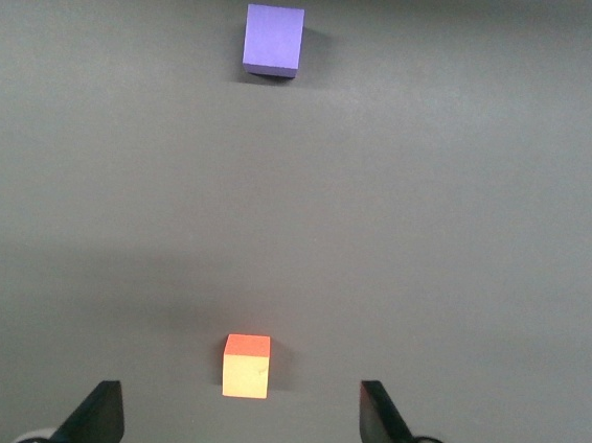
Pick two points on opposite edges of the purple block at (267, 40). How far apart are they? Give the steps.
True size ≈ 6.2 cm
Endpoints: (244, 38), (301, 43)
Size in the image = √((301 - 244)² + (43 - 38)²) = 57 px
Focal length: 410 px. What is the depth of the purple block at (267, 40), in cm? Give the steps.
Depth = focal length × true size / size in the image = 410 × 6.2 / 57 = 44.6 cm
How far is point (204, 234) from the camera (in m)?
0.56
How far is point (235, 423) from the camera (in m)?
0.63
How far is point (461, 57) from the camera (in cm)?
48.9
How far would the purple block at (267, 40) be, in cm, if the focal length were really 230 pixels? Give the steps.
Depth = focal length × true size / size in the image = 230 × 6.2 / 57 = 25.0 cm
